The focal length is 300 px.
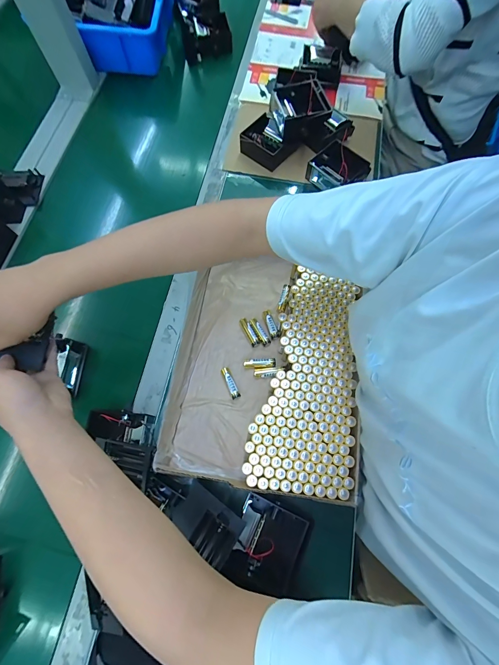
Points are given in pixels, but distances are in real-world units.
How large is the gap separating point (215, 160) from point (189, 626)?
702mm

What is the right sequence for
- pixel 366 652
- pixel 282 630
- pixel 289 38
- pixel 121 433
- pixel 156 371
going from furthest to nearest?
pixel 289 38 > pixel 156 371 > pixel 121 433 > pixel 282 630 > pixel 366 652

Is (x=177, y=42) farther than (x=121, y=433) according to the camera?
Yes

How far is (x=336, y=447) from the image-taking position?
395 mm

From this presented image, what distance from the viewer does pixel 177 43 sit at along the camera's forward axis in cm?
84.3

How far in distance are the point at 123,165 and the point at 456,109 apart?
907 millimetres

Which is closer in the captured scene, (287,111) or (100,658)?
(100,658)

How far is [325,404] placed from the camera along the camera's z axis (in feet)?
1.352

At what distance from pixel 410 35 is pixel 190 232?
1.717 feet

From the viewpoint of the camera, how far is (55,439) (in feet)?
1.017

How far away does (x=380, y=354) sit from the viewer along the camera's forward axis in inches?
11.73

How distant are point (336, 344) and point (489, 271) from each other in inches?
9.47

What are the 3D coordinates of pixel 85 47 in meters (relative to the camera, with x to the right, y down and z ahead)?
(-0.353, -0.613, 0.654)

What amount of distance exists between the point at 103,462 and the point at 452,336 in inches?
13.73

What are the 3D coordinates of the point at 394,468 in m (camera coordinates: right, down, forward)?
(0.138, 0.129, 0.288)

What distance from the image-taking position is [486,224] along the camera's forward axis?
21.6 cm

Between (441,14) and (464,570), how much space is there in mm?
709

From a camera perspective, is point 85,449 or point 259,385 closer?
point 85,449

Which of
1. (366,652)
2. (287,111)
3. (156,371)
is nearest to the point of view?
(366,652)

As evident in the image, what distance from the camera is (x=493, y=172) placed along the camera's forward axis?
8.69 inches

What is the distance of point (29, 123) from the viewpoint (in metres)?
1.146

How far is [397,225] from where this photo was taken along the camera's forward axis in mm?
261

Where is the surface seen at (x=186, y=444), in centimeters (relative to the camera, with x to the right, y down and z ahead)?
(-9.1, 16.0, 43.6)
